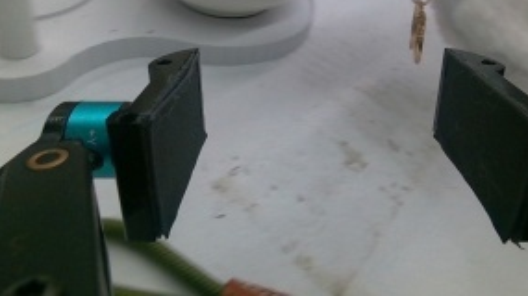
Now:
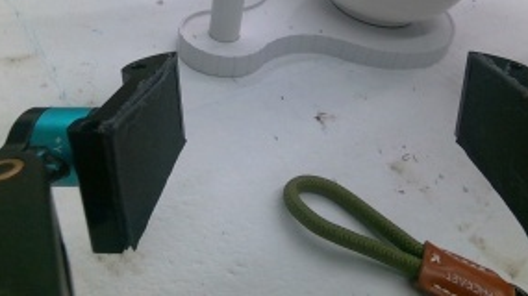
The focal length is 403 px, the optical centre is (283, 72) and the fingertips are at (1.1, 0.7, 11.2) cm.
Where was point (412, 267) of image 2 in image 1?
out of view
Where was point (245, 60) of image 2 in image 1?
[40, 78]
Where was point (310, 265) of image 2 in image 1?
out of view
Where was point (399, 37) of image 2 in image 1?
[248, 28]
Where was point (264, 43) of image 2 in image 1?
[68, 55]
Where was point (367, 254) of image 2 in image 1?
out of view
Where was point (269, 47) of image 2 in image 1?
[78, 58]
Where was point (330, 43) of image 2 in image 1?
[162, 44]
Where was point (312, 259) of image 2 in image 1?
out of view
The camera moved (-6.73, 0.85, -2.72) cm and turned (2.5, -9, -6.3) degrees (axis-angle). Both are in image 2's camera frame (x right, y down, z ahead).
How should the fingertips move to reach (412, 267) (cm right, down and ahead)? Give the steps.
Match in image 1: out of view, so can't triangulate
Estimated depth ≈ 16.4 cm
Right of the camera = (x - centre x) × depth / focal length = (412 - 283) × 16.4 / 403 = 5.2 cm
Down from the camera = (y - centre y) × depth / focal length = (267 - 72) × 16.4 / 403 = 7.9 cm
Offset = (right, down, depth) - fingertips = (5.2, 7.9, 16.4) - (1.1, 0.7, 11.2) = (4.1, 7.2, 5.2) cm
Is that point where the fingertips would close? no
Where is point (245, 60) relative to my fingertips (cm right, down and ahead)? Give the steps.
Match in image 1: (40, 78)
Lens distortion: small
With the camera's turn undone = (40, 78) rotated by (-2.5, 9, 6.3) degrees = (119, 73)
Disparity in x = 119 - 245 = -126 px
Pixels from centre = 119 - 283 = -164 px
Depth = (focal length × move right - pixels from centre × move ahead) / disparity = (403 × (-6.73) - (-164) × (-2.72)) / (-126) = (-2712.19 - 446.08) / (-126) = -3158.27 / (-126) = 25.1 cm
Right of the camera = (x - centre x) × depth / focal length = (245 - 283) × 25.1 / 403 = -2.4 cm
Down from the camera = (y - centre y) × depth / focal length = (60 - 72) × 25.1 / 403 = -0.7 cm
Offset = (right, down, depth) - fingertips = (-2.4, -0.7, 25.1) - (1.1, 0.7, 11.2) = (-3.5, -1.4, 13.9) cm
Is that point where the fingertips would close? no
